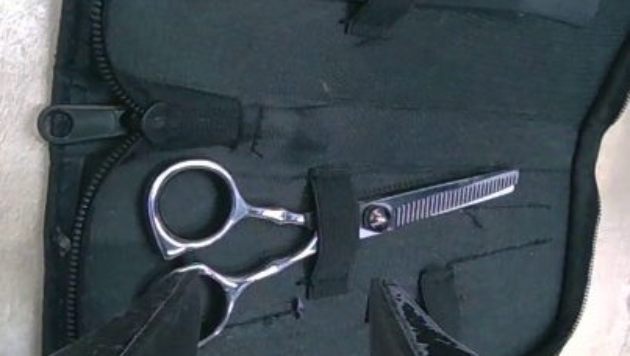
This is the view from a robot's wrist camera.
Please determine whether the surface at (332,130) is closer to the camera than the surface at (158,320). (yes/no)
no
How far from the camera would you say the surface at (494,205) is (millimeters)?
about 258 mm
Distance from the surface at (158,320) to the surface at (332,130) (millimeters)?
about 112 mm
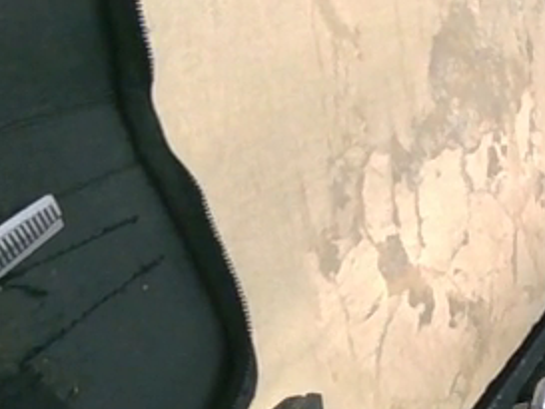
Please determine whether the surface at (392,320) is closer to the camera than the surface at (500,44). (yes/no)
yes
How far from the camera would you say the surface at (298,130) is (millimeters)?
about 350 mm
Distance from the surface at (52,244) to the surface at (500,44) (millimeters)?
about 346 mm
